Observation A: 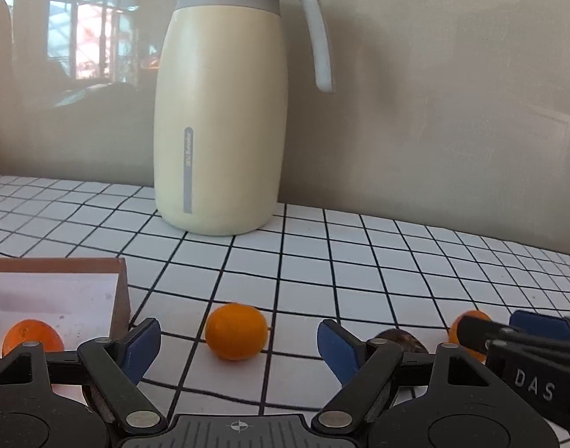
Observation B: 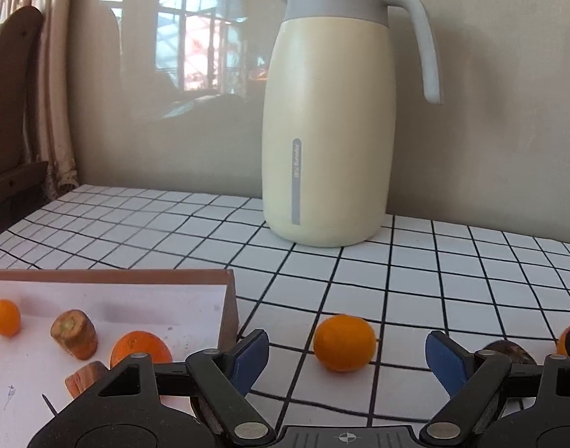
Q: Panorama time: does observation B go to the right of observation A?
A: no
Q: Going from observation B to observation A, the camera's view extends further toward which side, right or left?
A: right
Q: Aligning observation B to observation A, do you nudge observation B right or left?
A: left
